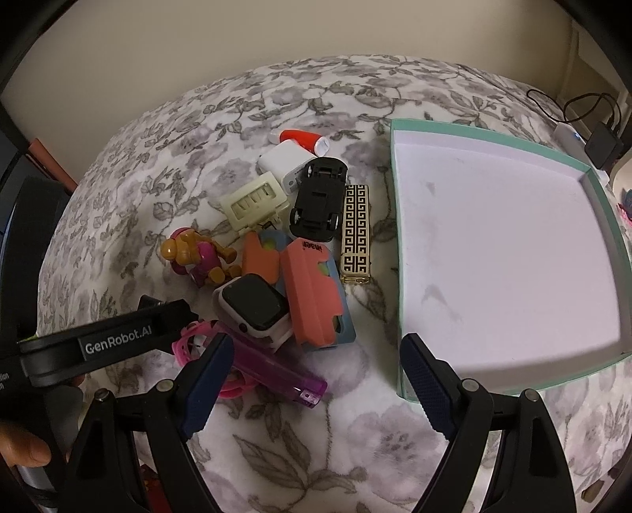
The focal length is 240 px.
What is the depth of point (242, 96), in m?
0.33
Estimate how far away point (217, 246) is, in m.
0.17
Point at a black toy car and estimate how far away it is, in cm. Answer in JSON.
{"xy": [315, 216], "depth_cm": 16.8}
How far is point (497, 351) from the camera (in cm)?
12.7
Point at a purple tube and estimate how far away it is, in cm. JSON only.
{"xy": [295, 383], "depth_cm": 13.1}
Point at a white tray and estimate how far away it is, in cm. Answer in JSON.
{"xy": [516, 276], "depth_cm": 14.1}
